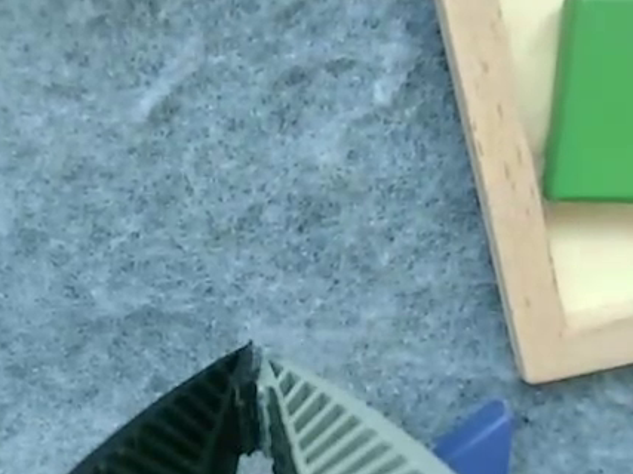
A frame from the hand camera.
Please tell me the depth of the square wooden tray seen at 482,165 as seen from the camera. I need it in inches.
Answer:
4.8 inches.
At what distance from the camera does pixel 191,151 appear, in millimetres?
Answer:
133 millimetres.
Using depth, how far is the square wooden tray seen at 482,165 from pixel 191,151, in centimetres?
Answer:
5.6 centimetres.
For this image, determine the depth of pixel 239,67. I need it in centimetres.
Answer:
13.0 centimetres.
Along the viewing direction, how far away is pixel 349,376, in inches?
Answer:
5.5 inches.
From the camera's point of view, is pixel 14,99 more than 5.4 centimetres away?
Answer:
Yes.
